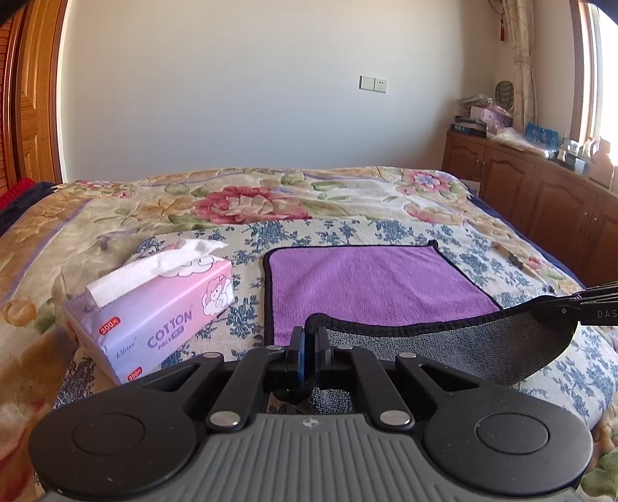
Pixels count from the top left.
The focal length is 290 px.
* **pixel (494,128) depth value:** 132.3 centimetres
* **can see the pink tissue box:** yes
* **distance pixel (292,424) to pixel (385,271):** 34.6 centimetres
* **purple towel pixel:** (371,286)
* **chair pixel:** not in this picture
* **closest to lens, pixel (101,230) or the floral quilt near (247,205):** pixel (101,230)
